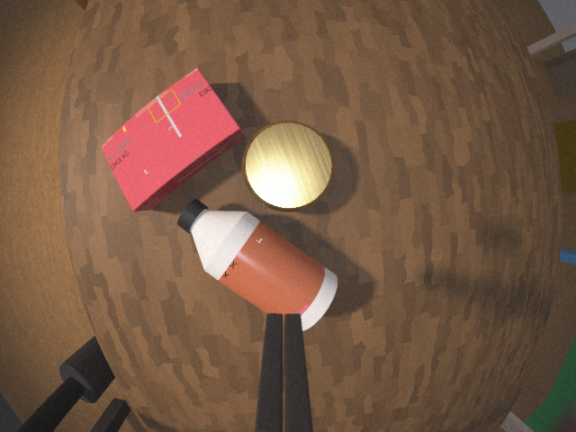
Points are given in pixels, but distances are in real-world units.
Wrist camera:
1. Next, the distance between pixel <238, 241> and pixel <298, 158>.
About 89 mm
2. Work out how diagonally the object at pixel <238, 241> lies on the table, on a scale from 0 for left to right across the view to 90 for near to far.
About 36°
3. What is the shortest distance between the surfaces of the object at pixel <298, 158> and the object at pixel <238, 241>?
About 13 mm
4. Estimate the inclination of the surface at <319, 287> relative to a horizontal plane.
About 36°
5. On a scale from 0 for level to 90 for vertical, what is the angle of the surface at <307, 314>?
About 9°
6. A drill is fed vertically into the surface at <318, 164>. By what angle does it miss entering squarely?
About 0°
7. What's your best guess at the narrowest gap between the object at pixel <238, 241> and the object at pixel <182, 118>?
About 28 mm
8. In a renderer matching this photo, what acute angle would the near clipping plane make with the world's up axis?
About 84°
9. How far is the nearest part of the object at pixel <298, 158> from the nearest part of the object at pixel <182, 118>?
About 11 mm
